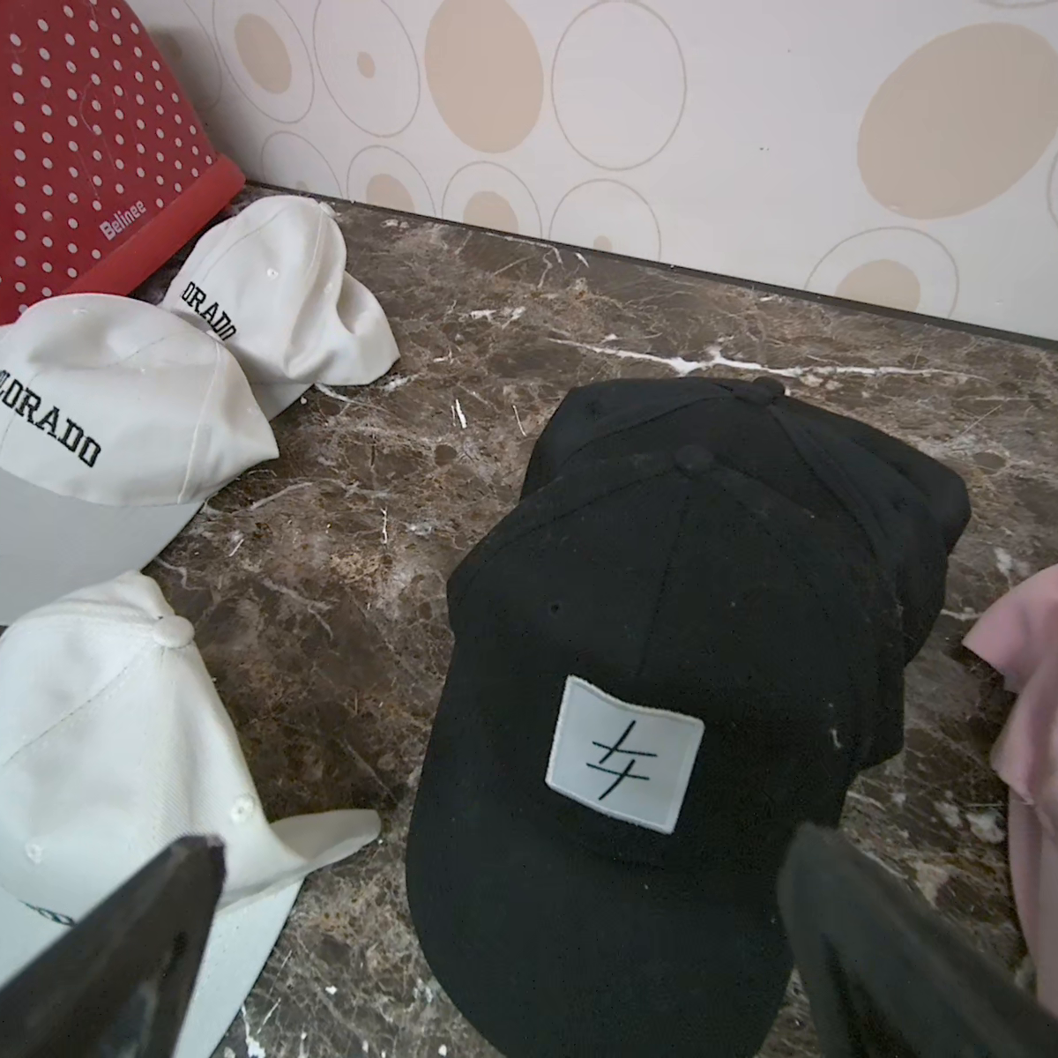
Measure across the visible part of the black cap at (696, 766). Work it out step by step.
Physical size ≈ 17.0 cm
Endpoints: (434, 724), (846, 790)
Size in the image = √((846 - 434)² + (790 - 724)²) = 417 px
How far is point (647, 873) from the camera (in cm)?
22.8
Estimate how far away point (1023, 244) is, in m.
0.401
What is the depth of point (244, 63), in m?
0.556
